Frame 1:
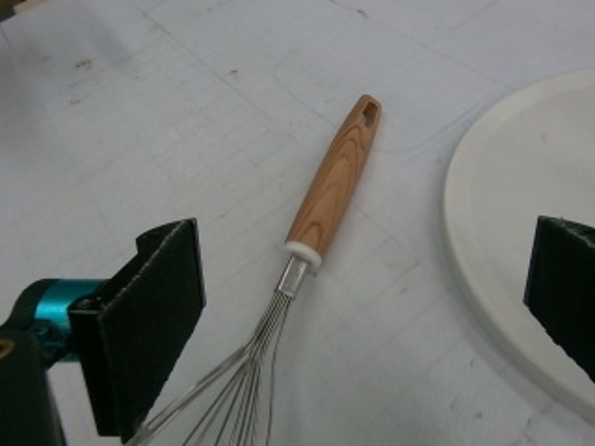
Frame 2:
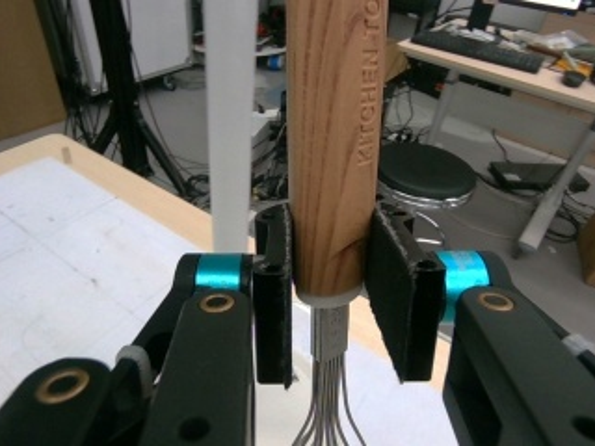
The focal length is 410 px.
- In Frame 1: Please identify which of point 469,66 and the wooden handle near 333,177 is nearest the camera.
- the wooden handle near 333,177
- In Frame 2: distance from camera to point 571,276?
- approximately 153.0 cm
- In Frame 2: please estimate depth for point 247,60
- approximately 15.4 cm
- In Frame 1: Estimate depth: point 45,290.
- approximately 7.7 cm
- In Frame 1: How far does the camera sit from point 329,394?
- approximately 16.8 cm
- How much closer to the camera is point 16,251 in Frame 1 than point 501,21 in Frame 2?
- 175.2 cm
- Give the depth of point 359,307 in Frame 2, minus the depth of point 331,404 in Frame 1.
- 33.3 cm
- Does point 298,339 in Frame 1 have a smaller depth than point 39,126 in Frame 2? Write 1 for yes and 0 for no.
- 1
